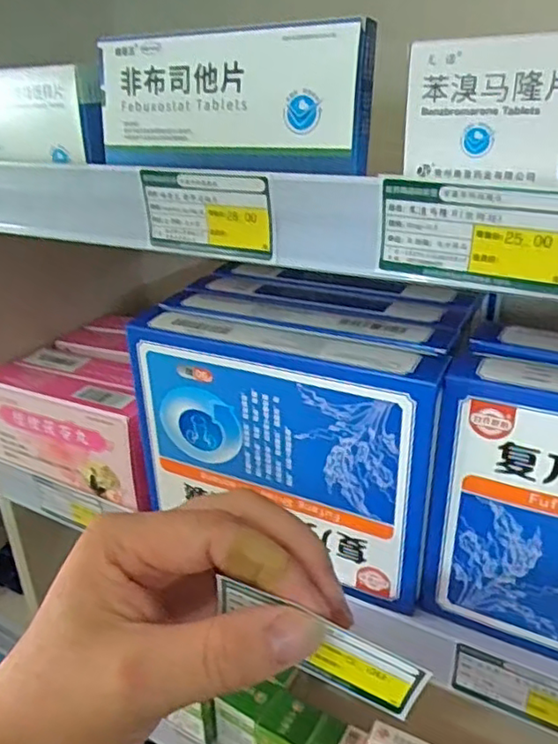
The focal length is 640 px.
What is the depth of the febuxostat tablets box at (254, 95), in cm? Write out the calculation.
Opposite edges: (102, 95), (373, 95)
Physical size ≈ 13.1 cm
Apparent size = 373 − 102 = 271 px
Distance from the camera = focal length × physical size / apparent size = 640 × 13.1 / 271 = 30.9 cm
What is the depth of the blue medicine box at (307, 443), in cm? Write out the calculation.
Opposite edges: (141, 435), (431, 484)
Physical size ≈ 16.5 cm
Apparent size = √((431 − 141)² + (484 − 435)²) = 294 px
Distance from the camera = focal length × physical size / apparent size = 640 × 16.5 / 294 = 35.9 cm
